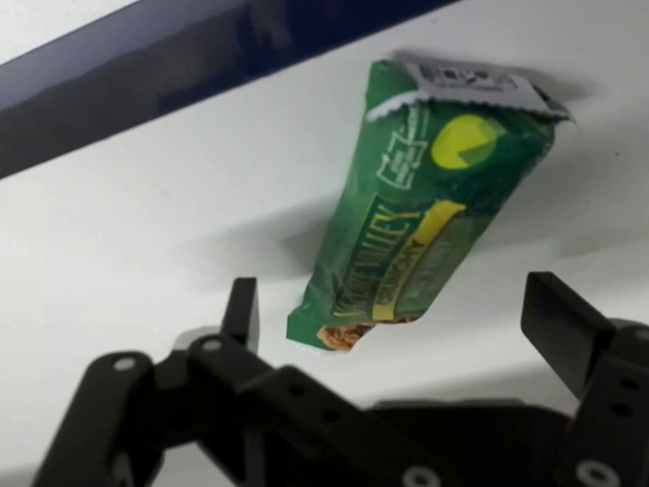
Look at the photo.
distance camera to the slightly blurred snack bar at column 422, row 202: 0.122 metres
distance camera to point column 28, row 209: 0.140 metres
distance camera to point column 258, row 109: 0.122 metres
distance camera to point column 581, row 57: 0.122 metres
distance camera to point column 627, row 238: 0.186 metres
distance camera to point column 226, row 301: 0.189 metres
